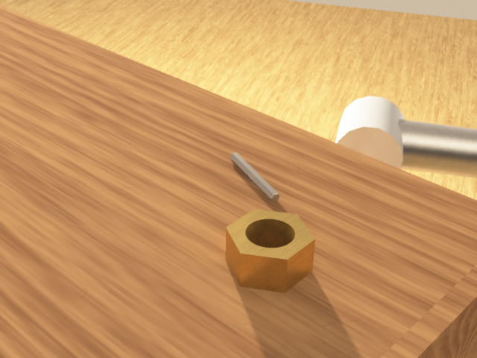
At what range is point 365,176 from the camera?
357 millimetres

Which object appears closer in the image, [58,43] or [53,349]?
[53,349]

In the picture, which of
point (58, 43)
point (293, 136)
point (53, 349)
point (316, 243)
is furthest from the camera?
point (58, 43)

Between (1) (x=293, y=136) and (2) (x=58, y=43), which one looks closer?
(1) (x=293, y=136)

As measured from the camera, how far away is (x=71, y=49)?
1.654 feet

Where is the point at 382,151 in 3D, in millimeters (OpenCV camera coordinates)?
(158, -31, 763)

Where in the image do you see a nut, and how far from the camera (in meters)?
(269, 261), 0.271 meters

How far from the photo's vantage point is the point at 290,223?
29.0 centimetres

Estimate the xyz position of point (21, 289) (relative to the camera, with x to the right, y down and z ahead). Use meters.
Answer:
(-0.087, 0.044, 0.278)

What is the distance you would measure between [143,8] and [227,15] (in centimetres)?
59.0

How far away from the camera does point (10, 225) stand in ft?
1.032

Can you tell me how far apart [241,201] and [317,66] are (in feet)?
12.061

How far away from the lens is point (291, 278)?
277 millimetres

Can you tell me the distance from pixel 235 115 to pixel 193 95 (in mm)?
38

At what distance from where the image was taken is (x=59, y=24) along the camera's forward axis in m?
4.460

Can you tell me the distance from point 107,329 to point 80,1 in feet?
16.157

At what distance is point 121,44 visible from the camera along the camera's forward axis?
164.09 inches

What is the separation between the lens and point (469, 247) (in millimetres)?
306
